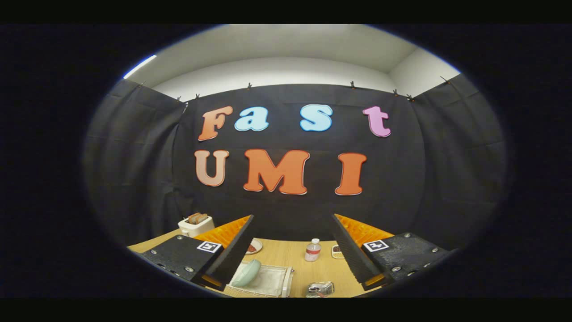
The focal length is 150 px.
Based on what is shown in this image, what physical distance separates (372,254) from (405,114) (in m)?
1.07

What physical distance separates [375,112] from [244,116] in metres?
0.80

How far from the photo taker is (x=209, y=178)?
0.85m

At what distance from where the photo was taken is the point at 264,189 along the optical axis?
2.622 feet

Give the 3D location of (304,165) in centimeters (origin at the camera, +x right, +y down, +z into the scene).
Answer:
(7.5, -0.7, 77.1)

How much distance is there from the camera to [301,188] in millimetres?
774

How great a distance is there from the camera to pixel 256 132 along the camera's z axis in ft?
2.64

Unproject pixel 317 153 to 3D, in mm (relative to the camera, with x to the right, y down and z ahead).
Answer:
(143, -83, 763)

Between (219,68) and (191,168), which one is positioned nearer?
(191,168)

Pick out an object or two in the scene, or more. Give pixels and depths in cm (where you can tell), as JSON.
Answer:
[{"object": "bottle", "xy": [313, 250], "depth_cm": 51.9}, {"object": "bare tabletop", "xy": [286, 252], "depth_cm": 66.2}, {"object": "plate", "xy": [246, 273]}, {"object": "dish rack", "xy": [276, 284]}]

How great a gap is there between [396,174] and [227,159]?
3.375 feet

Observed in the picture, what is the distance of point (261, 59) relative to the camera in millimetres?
1110

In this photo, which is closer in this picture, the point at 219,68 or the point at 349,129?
the point at 349,129

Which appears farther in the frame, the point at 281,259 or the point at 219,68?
the point at 219,68

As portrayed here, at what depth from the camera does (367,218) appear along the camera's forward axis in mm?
729

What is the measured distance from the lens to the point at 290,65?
3.597ft

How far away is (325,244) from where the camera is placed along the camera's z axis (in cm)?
70.3

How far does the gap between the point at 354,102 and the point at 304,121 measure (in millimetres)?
342
